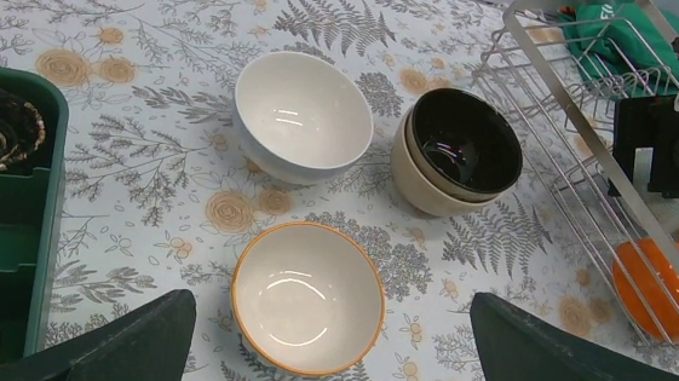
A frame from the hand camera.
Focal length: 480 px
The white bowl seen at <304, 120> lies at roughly 429 mm from the camera.
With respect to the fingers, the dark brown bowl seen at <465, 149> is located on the right.
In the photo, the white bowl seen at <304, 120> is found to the left of the gripper.
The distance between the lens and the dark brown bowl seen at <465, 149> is 461 mm.
